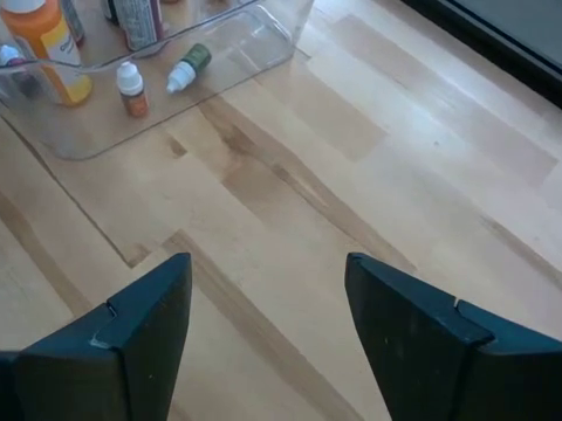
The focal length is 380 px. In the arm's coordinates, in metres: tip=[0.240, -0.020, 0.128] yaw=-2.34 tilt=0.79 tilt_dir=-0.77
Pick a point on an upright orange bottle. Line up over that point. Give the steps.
Upright orange bottle: pixel (43, 42)
Going straight down, the gripper lands at: (256, 333)
Error right in the picture ≈ -0.138 m
Error up in the picture ≈ 0.171 m
Picture right, in the arm's axes = (cos(yaw), sin(yaw)) = (cos(-2.34), sin(-2.34)) = (-0.696, -0.718)
Picture up, in the arm's axes = (-sin(yaw), cos(yaw)) = (0.718, -0.696)
Move = error right · picture right + error up · picture up = -0.138 · (-0.696, -0.718) + 0.171 · (0.718, -0.696) = (0.219, -0.020) m
Target = tip + move = (0.240, -0.020) + (0.219, -0.020) = (0.459, -0.040) m
Distance to move = √(0.219² + (-0.020)²) = 0.220 m
Lined up before moving (within 0.02 m)? 0.220 ≥ 0.02, so no
